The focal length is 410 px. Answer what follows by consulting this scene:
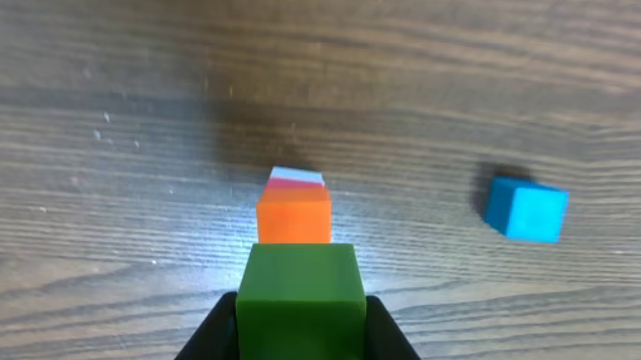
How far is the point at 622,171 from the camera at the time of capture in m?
0.23

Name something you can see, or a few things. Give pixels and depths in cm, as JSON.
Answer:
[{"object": "orange cube", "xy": [294, 218], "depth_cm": 14.3}, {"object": "tabletop", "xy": [59, 88], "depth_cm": 20.3}, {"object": "green cube", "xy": [299, 284], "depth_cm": 8.5}]

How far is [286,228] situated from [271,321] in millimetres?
62

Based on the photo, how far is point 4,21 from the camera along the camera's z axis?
0.646 feet

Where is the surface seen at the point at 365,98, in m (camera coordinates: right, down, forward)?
(0.023, -0.042, 0.212)

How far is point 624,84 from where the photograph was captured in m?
0.22

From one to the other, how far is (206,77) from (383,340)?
0.17m

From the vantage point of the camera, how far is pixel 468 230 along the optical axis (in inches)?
8.96

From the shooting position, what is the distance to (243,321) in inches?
3.11

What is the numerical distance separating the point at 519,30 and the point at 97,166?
0.749 feet

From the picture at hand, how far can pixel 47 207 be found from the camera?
0.21 meters

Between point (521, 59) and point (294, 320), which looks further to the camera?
point (521, 59)

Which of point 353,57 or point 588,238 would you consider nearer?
point 353,57

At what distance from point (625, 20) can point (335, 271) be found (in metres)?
0.22

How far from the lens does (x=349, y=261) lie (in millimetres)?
94

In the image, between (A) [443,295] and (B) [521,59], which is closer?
(B) [521,59]

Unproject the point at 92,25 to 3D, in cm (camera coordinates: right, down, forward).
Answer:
(-11.3, -7.6, 20.0)

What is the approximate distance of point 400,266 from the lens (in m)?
0.23
